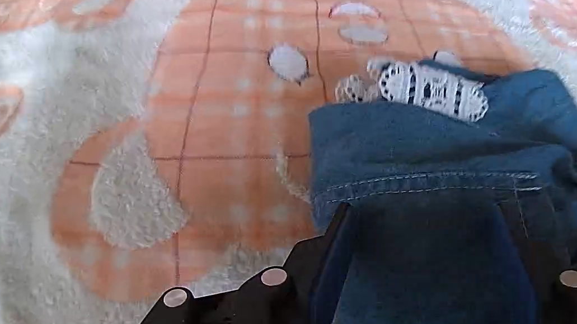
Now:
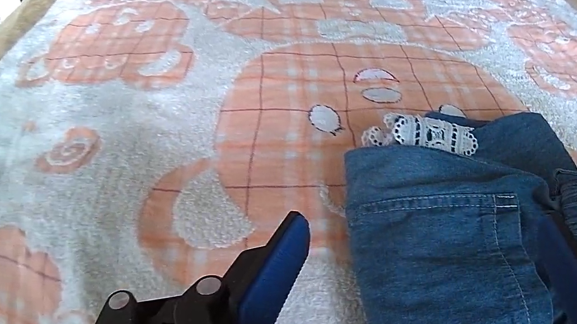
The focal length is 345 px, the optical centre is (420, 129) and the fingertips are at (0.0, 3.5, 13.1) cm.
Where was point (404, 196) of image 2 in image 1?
[392, 174]
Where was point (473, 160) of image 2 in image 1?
[483, 127]
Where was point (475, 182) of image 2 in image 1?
[489, 157]
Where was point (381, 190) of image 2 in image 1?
[360, 164]
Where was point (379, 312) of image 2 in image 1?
out of view
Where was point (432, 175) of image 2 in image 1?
[431, 145]
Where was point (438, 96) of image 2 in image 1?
[432, 40]
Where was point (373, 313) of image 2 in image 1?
out of view
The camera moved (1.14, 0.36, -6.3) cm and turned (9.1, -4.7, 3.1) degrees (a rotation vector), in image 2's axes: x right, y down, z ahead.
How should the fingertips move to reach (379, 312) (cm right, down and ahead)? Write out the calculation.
In image 1: out of view, so can't triangulate
Depth ≈ 15.1 cm
Right of the camera ≈ -2.0 cm
Down from the camera ≈ 9.0 cm
Offset = (right, down, depth) − fingertips = (-2.0, 9.0, 15.1) − (0.0, 3.5, 13.1) = (-2.0, 5.5, 2.0) cm
Would closing now pinch that exact spot? no
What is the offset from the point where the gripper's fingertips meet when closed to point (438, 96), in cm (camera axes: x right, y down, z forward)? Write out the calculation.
In image 1: (432, 40)
Lens distortion: small
With the camera's turn undone = (432, 40) rotated by (-9.1, 4.7, -3.1) degrees = (457, 95)
Shift in x = 457 − 438 = 19 px
Pixels from centre = 457 − 420 = 37 px
Depth = (focal length × move right − pixels from centre × move ahead) ÷ shift = (345 × 1.14 − 37 × (-6.3)) ÷ 19 = (393.3 − (-233.1)) ÷ 19 = 626.4 ÷ 19 = 33.0 cm
Right of the camera = (x − centre x) × depth ÷ focal length = (438 − 420) × 33.0 ÷ 345 = 1.7 cm
Down from the camera = (y − centre y) × depth ÷ focal length = (96 − 129) × 33.0 ÷ 345 = -3.2 cm
Offset = (right, down, depth) − fingertips = (1.7, -3.2, 33.0) − (0.0, 3.5, 13.1) = (1.7, -6.7, 19.9) cm
Would closing now pinch that exact spot? no
